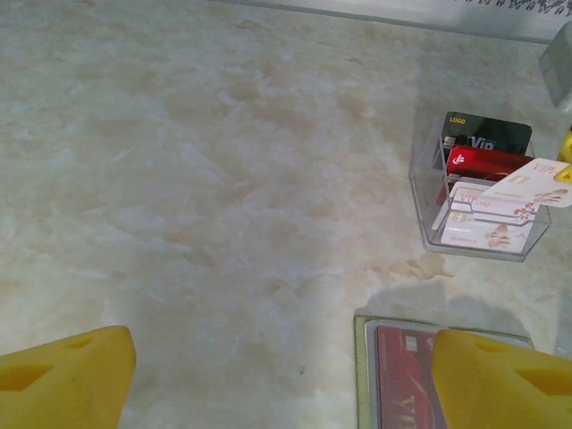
left or right to line up w/ the red card @ x=406, y=384? right
How far above or below the gripper's pointing line does the card holder @ x=365, y=375 sit in the in-hand camera? 148 millimeters down
How much should the hand move up or down, in its own frame, to line up with the red card @ x=406, y=384? 148 millimeters down
What's the z-distance of the red card @ x=406, y=384 from the camera? about 253 millimeters
In the left-right direction, how far is the card holder @ x=365, y=375 from the fingers? 62 millimeters right
Left/right offset of the thin white card @ x=533, y=183 with respect to the end effector? 196 millimeters right
